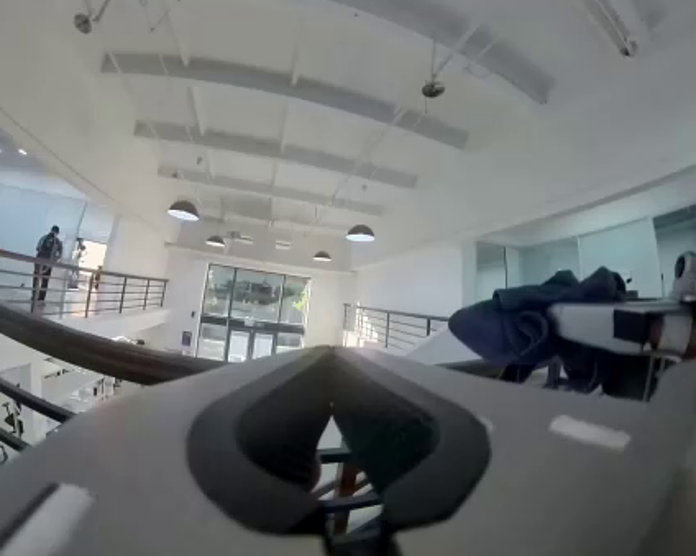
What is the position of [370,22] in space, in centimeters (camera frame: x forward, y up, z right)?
(135.0, 200.5, 22.1)

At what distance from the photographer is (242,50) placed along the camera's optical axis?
181.0 centimetres

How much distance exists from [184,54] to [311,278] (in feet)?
19.36

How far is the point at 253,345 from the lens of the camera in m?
6.90

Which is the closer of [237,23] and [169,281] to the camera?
[237,23]

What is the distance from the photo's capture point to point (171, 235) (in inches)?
227.41

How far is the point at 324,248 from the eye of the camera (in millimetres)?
7133

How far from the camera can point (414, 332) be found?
4.54 meters

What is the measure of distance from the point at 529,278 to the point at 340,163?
13.382 ft

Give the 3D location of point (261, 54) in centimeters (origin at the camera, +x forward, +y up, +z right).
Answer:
(190.3, 235.1, -90.6)

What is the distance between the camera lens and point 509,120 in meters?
2.48

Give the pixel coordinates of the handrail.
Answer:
(56, 327)

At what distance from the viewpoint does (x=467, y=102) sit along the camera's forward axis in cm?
244.4

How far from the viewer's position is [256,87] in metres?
2.21

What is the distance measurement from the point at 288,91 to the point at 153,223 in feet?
15.01

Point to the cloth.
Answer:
(532, 320)

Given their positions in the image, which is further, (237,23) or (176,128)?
(176,128)

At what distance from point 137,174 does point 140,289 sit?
9.210 feet

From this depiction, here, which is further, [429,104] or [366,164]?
[366,164]
